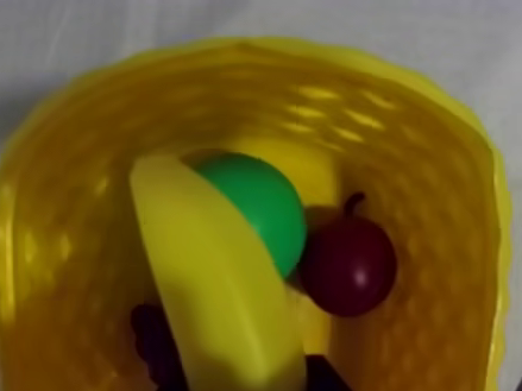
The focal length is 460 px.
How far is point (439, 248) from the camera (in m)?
0.185
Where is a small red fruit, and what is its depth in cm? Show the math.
Position in the image: (348, 264)
Opposite edges: (311, 297), (385, 233)
Size in pixels = √((385 - 311)² + (297 - 233)²) = 98 px
True size ≈ 4.8 cm
Distance = focal length × true size / size in pixels = 460 × 4.8 / 98 = 22.5 cm
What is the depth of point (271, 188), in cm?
19.9
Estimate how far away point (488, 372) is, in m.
0.153
